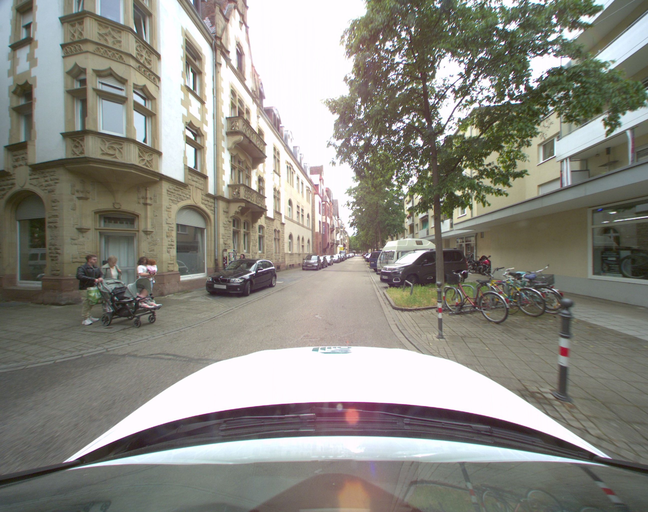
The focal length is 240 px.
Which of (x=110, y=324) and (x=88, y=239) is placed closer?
(x=110, y=324)

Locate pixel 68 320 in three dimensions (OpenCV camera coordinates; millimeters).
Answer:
(-6651, 1658, 6204)

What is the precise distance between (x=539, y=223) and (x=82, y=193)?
17164 mm

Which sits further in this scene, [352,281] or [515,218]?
[352,281]

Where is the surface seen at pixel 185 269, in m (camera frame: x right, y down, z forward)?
(-6.50, 0.67, 11.00)

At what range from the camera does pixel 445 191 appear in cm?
827

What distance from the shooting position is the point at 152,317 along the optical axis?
6019mm

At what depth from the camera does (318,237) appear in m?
43.4

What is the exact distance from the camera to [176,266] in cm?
992

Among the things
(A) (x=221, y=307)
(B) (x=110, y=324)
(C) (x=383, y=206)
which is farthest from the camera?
(C) (x=383, y=206)

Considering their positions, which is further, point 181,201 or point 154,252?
point 181,201

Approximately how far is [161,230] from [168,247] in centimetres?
69

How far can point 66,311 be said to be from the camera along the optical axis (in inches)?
276

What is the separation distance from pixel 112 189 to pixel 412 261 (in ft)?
39.7

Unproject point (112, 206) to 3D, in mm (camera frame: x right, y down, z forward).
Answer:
(-7530, -1644, 8439)

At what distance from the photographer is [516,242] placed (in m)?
11.8

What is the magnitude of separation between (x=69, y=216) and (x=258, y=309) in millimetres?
6918

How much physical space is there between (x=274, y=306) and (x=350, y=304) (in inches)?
97.4

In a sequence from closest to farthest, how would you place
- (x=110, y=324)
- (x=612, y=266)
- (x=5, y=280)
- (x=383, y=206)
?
(x=110, y=324) → (x=5, y=280) → (x=612, y=266) → (x=383, y=206)

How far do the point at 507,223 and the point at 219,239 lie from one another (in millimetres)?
14874

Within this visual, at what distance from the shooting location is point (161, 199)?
922cm

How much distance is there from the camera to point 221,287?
30.2 feet

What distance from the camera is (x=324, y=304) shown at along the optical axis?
7.82 metres
